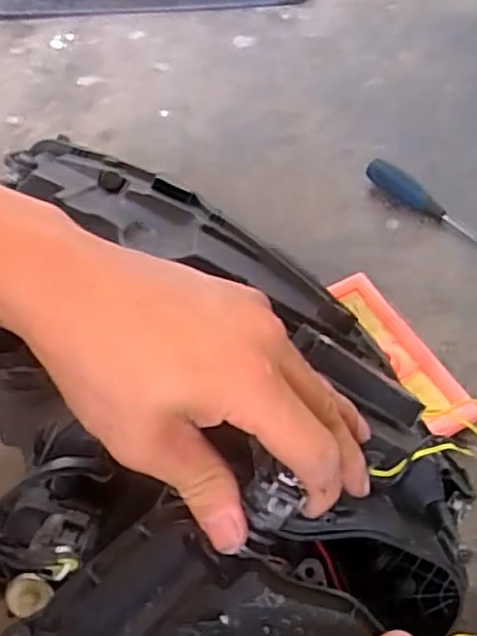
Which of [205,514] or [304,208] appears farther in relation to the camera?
[304,208]

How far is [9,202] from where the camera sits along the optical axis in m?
0.293

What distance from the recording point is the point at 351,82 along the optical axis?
0.914m

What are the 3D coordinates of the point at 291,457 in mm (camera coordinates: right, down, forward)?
(21, 56, 280)

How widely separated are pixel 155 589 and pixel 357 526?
4.03 inches

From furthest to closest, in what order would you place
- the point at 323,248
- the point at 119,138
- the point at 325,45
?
1. the point at 325,45
2. the point at 119,138
3. the point at 323,248

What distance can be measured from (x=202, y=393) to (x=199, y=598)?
9.1cm

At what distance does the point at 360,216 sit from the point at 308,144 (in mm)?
143

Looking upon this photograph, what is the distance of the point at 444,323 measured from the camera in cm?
66.0

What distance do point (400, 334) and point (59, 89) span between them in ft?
2.026

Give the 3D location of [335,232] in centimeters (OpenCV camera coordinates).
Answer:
(10.7, -9.4, 77.0)

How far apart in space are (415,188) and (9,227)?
0.568m

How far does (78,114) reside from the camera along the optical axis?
93.8 cm

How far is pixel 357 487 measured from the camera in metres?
0.328

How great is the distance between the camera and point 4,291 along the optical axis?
0.269 meters

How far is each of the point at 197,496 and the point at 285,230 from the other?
1.719ft

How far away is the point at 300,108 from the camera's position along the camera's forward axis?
90.3 centimetres

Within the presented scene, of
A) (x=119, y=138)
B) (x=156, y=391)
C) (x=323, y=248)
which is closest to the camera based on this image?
(x=156, y=391)

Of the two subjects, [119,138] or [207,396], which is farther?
[119,138]

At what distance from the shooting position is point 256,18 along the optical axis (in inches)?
40.90

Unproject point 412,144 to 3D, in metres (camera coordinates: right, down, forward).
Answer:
(0.206, -0.204, 0.819)

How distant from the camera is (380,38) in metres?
0.978

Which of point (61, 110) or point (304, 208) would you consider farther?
point (61, 110)
